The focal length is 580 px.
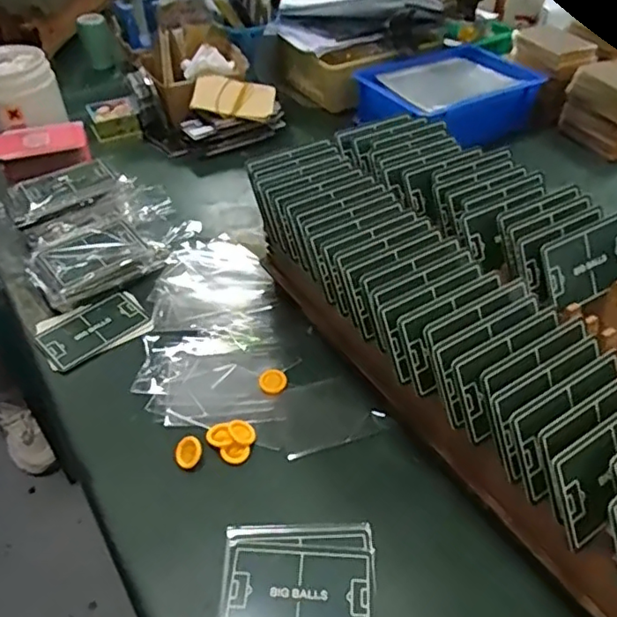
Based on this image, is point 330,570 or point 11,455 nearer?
point 330,570

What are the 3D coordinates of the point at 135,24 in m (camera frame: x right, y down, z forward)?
(-0.241, -0.395, 0.804)

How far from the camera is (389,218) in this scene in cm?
41.5

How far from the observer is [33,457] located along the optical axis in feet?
3.995

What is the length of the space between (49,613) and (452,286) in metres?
1.058

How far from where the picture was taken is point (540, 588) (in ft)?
1.092

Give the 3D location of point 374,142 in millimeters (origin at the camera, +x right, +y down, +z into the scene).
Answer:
(56, -142, 493)

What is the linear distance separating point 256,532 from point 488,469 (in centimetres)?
14.6

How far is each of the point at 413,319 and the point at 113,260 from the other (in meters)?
0.298

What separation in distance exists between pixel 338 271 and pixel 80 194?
1.010ft

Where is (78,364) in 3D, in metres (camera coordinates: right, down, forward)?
(-0.184, 0.045, 0.461)

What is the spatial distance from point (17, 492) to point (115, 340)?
2.971 feet

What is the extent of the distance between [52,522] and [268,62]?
0.947 m

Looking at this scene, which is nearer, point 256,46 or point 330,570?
point 330,570

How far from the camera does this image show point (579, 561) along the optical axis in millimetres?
311

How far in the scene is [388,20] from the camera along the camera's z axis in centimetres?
73.4

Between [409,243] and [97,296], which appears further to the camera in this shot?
[97,296]

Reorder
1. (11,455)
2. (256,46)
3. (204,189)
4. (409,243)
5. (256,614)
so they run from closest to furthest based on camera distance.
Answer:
(256,614) → (409,243) → (204,189) → (256,46) → (11,455)

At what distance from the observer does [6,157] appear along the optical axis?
0.615 meters

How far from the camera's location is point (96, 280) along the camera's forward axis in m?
0.505

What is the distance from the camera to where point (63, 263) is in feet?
1.653

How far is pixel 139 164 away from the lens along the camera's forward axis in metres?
0.696

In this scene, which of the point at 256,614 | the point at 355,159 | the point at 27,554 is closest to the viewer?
the point at 256,614
